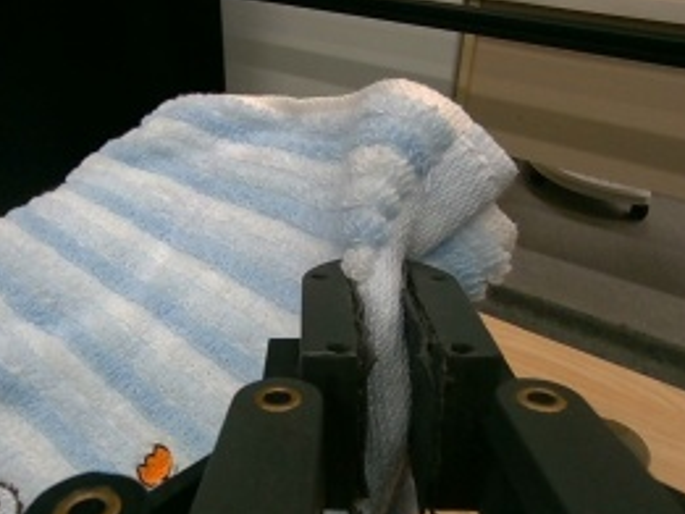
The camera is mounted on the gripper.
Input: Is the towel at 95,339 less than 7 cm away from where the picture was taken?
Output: No
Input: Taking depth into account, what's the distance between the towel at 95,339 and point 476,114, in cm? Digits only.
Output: 138.0
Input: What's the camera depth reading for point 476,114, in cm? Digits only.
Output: 141.2
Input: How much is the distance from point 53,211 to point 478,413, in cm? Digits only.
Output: 14.4
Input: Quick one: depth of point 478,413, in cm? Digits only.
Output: 7.7
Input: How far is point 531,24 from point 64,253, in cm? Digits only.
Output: 95.6
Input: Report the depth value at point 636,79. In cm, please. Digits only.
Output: 120.0
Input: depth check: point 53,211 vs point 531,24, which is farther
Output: point 531,24
